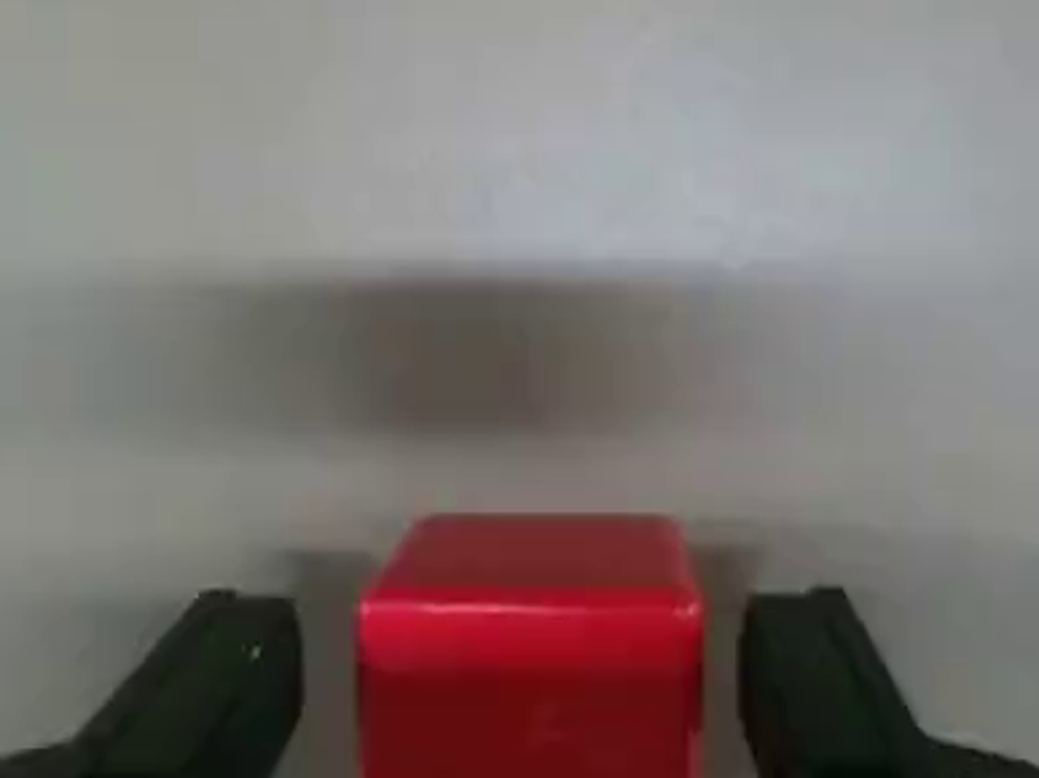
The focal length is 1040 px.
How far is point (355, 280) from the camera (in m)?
0.192
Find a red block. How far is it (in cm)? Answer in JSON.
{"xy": [532, 717], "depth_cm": 14.2}
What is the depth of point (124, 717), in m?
0.107
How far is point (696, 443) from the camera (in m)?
0.193
